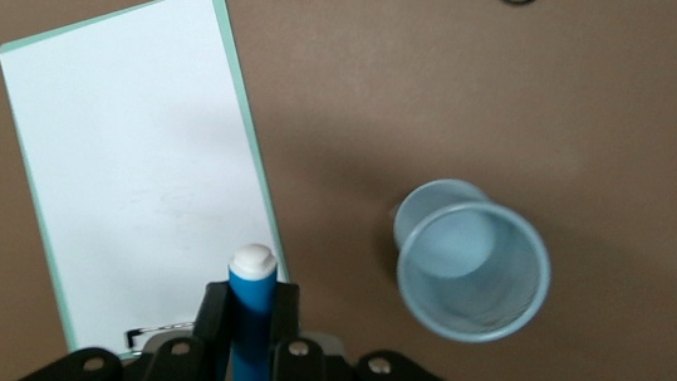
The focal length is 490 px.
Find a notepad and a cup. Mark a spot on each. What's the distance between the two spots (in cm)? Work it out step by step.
Notepad: at (131, 111), depth ≈ 43.2 cm
Cup: at (475, 273), depth ≈ 38.3 cm
Gap in the image plane ≈ 31.6 cm
Depth gap = 43.2 − 38.3 = 4.9 cm
Straight-line distance = √(gap in the image plane² + depth gap²) = √(31.6² + 4.9²) = 32.0 cm
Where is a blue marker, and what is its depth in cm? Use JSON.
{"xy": [251, 268], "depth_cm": 14.9}
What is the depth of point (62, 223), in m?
0.450
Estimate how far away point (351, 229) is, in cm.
41.0
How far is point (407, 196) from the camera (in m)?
0.395
